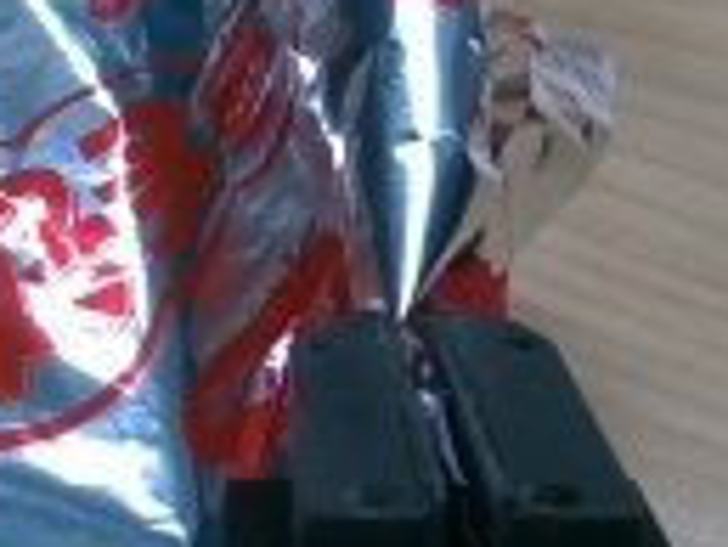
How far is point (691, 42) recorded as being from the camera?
0.714 feet

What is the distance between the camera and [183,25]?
0.145 m

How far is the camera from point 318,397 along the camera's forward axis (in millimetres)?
94

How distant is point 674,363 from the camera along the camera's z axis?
0.175m

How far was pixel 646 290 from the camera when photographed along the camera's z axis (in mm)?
184

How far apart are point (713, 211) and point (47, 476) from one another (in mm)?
118

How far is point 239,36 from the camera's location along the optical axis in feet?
0.478

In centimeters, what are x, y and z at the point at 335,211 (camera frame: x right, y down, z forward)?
(-0.3, -0.6, 12.9)

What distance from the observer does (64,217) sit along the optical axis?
0.128 meters

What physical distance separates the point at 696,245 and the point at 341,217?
0.079m

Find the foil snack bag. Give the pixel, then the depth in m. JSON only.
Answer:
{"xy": [76, 262], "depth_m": 0.125}

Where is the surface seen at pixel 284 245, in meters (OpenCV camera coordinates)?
(-0.009, -0.003, 0.130)

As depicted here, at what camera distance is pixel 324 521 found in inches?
3.06

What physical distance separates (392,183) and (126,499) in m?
0.041

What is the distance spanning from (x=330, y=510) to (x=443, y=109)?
6.0 cm
